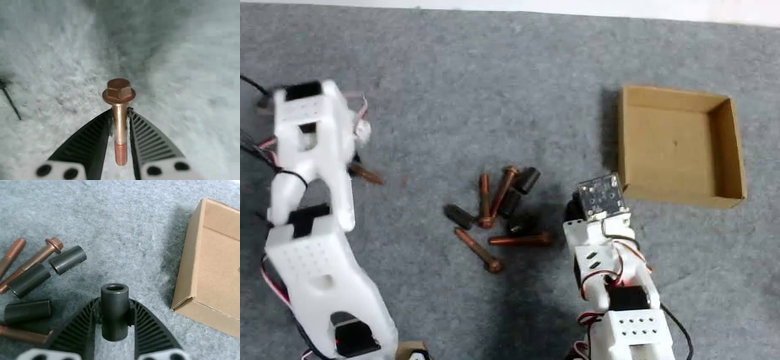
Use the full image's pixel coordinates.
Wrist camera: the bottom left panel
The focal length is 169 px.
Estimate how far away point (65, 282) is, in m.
0.17
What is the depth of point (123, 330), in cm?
11.7
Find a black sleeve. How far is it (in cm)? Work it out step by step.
Pixel: (114, 313)
Endpoints: (113, 341), (115, 283)
Size in pixels = √((115 - 113)² + (341 - 283)²) = 58 px
Physical size ≈ 4.0 cm
Distance from the camera = focal length · physical size / size in pixels = 169 · 4.0 / 58 = 11.7 cm
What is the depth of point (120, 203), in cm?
24.8
